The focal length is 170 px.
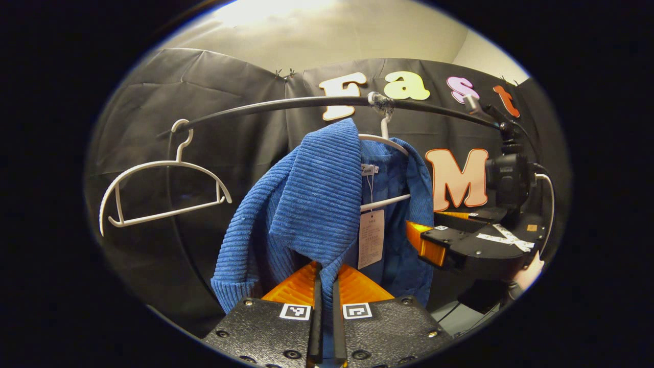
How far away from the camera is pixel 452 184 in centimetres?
51.5

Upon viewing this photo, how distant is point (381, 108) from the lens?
0.205m

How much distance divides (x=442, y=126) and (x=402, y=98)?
235 millimetres

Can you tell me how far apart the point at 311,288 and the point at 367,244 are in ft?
0.427

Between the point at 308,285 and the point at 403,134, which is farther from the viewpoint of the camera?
the point at 403,134

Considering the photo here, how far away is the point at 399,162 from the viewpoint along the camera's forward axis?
0.239 m

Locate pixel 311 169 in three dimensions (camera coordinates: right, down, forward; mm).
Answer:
(-10, -12, 104)

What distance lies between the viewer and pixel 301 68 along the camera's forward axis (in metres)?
0.884

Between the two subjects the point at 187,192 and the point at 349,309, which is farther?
the point at 187,192

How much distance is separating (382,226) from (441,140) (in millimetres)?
575

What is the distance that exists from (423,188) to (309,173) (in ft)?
0.685

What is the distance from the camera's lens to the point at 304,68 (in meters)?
0.877

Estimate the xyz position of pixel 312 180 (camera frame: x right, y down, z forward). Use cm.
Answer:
(-0.9, -0.4, 10.3)

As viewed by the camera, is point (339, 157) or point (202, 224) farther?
point (202, 224)

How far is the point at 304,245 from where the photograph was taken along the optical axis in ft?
0.313

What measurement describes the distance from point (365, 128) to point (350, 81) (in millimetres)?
352

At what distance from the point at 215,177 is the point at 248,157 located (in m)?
0.393

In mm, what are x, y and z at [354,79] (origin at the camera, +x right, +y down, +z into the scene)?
(144, -655, 694)

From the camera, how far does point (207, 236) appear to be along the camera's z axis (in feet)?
1.510

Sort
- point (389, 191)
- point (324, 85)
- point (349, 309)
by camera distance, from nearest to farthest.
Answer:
point (349, 309), point (389, 191), point (324, 85)

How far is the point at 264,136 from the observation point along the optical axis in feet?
2.513

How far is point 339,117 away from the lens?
0.739m

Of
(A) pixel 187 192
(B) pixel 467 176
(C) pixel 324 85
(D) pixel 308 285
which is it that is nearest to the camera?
(D) pixel 308 285
